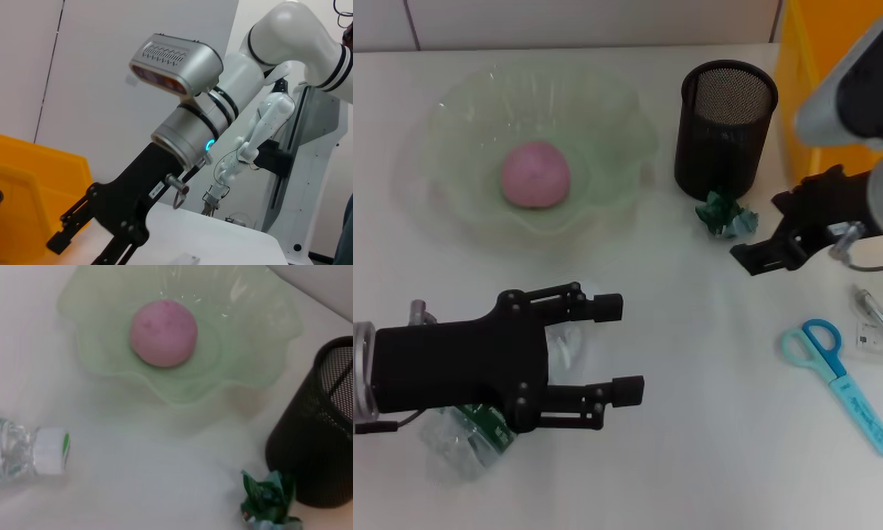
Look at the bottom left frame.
[INFO] the pink peach located at (164, 332) measured width: 0.06 meters.
[INFO] the pale green fruit plate located at (248, 348) z distance from camera: 0.34 meters.
[INFO] real distance the pink peach located at (164, 332) to the pale green fruit plate located at (248, 348): 0.09 meters.
